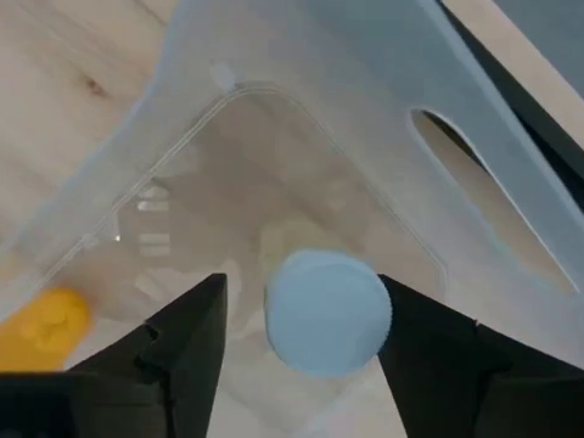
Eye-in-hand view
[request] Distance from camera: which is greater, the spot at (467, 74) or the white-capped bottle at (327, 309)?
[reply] The spot at (467, 74).
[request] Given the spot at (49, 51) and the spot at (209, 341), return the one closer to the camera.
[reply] The spot at (209, 341).
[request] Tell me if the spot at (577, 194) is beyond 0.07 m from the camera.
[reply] Yes.
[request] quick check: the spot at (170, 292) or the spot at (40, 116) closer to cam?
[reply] The spot at (40, 116).
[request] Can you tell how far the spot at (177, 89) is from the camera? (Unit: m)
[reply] 0.133 m.
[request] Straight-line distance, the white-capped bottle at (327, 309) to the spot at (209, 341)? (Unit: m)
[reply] 0.026 m.
